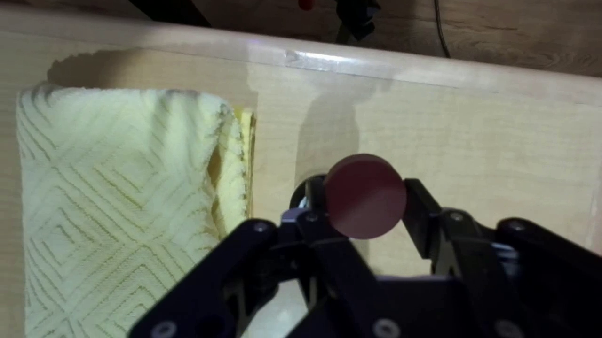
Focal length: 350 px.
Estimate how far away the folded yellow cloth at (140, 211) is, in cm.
24.2
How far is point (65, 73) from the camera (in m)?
0.27
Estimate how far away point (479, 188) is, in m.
0.28
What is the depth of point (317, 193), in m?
0.15
